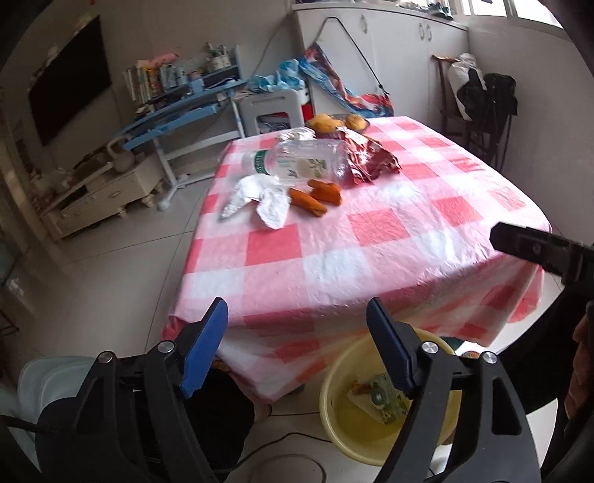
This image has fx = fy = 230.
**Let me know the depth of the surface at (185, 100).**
The depth is 33in.

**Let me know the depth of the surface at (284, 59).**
The depth is 43in.

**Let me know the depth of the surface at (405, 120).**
The depth is 19in.

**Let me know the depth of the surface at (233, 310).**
The depth is 7in.

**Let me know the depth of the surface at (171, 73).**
The depth is 39in.

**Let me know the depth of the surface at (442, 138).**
The depth is 15in.

